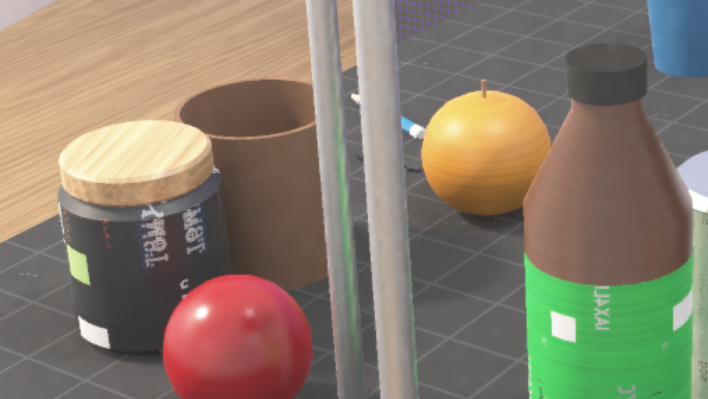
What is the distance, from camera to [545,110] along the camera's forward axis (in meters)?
1.149

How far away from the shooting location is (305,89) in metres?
0.983

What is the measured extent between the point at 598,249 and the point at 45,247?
0.436m

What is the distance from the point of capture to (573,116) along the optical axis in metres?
0.675

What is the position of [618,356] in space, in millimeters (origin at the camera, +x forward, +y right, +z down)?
(685, 98, 58)

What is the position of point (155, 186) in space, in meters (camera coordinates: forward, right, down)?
(0.864, -0.092, -0.006)

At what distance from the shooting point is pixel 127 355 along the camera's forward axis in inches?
35.60

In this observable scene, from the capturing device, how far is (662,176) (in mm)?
672

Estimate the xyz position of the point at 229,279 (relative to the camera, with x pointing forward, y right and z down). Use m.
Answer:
(0.823, -0.055, 0.035)

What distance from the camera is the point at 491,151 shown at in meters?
0.978

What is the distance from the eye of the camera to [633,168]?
666 mm

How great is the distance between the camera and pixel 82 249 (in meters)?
0.882

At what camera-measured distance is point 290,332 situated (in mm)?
812
